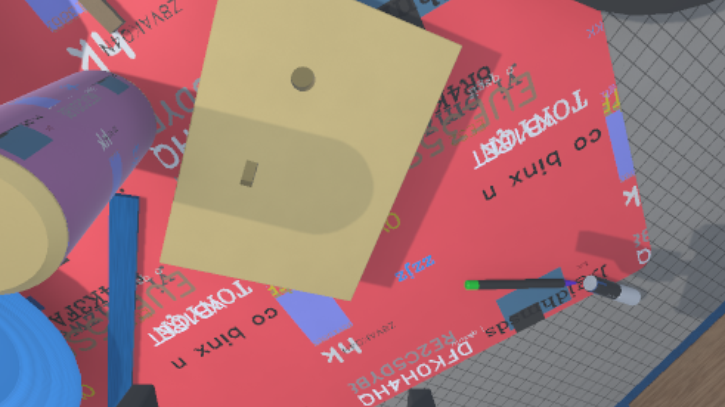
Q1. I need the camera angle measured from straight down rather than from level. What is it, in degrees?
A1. 27 degrees.

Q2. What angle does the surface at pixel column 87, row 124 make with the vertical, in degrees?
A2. 0 degrees.

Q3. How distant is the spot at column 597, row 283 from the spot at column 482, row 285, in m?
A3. 0.096 m.

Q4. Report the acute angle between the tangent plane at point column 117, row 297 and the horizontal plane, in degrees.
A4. 0 degrees.

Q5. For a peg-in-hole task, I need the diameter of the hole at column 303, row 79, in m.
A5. 0.012 m.

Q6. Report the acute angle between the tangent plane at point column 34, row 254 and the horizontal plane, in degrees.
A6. 0 degrees.

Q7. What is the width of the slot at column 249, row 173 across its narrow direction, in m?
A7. 0.007 m.

